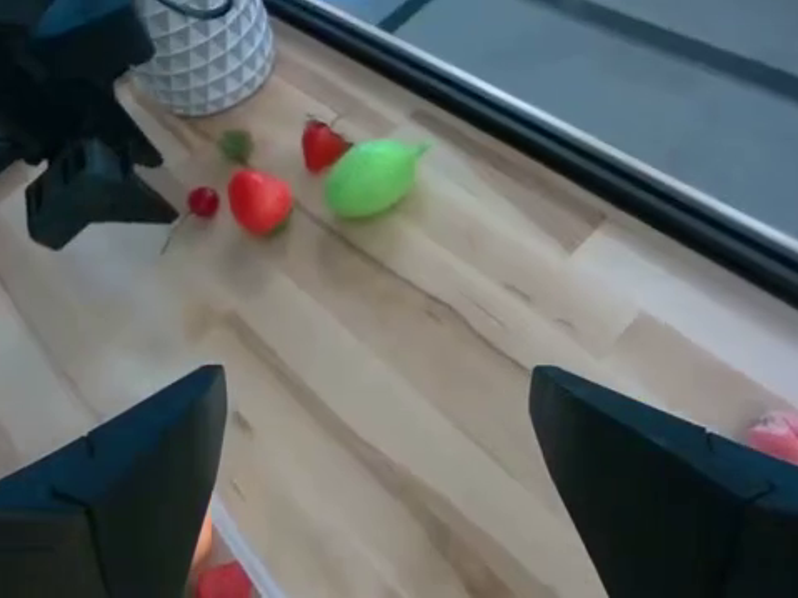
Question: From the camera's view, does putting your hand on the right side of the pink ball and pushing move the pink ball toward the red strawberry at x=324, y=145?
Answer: Yes.

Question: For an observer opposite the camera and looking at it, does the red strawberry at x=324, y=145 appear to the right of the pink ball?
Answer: Yes.

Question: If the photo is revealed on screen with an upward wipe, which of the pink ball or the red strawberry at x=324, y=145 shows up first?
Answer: The pink ball.

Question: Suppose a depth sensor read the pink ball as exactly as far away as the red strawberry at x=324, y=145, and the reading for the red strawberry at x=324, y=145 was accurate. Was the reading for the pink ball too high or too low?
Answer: Too high.

